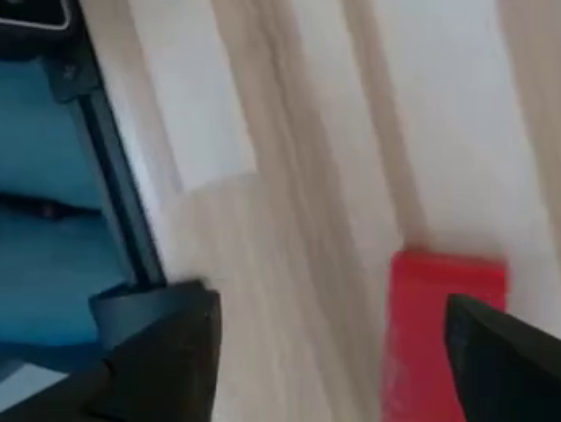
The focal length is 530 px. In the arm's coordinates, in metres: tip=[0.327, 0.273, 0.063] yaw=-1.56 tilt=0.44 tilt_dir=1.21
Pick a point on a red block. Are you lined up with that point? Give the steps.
Red block: pixel (421, 414)
Where the gripper would land: (398, 249)
Error right in the image: about 0.011 m
Error up in the image: about -0.050 m
Image right, in the arm's axes = (cos(yaw), sin(yaw)) = (cos(-1.56), sin(-1.56)) = (0.011, -1.000)
Image up, in the arm's axes = (-sin(yaw), cos(yaw)) = (1.000, 0.011)
Move = error right * image right + error up * image up = 0.011 * (0.011, -1.000) + (-0.050) * (1.000, 0.011) = (-0.050, -0.012) m
Target = tip + move = (0.327, 0.273) + (-0.050, -0.012) = (0.277, 0.261) m
Length of the move = sqrt((-0.050)^2 + (-0.012)^2) = 0.051 m
Lined up (within 0.02 m)? 0.051 >= 0.02, so no
